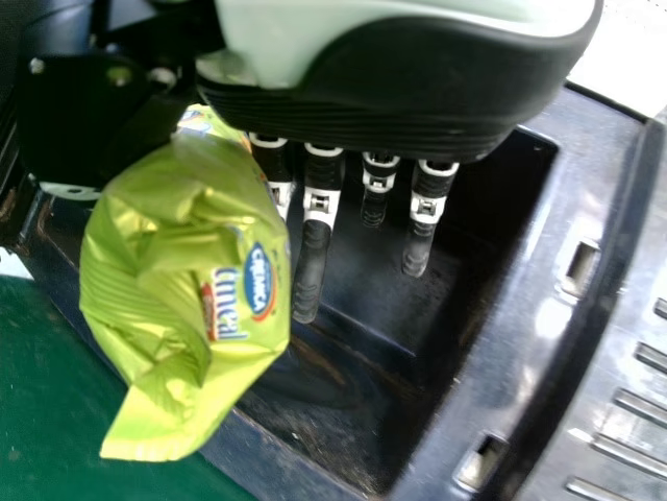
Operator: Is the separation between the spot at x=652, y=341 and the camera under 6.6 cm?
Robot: no
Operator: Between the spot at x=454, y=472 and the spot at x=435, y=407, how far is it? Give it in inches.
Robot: ~1.3 in
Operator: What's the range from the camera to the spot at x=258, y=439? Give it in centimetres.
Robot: 17.3 cm, roughly.
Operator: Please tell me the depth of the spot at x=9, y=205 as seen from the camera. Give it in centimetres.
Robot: Its depth is about 20.9 cm.
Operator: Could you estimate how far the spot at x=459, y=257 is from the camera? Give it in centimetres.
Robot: It's roughly 44.5 cm from the lens.
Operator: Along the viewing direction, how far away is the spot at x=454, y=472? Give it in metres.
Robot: The camera is 0.148 m from the spot at x=454, y=472.
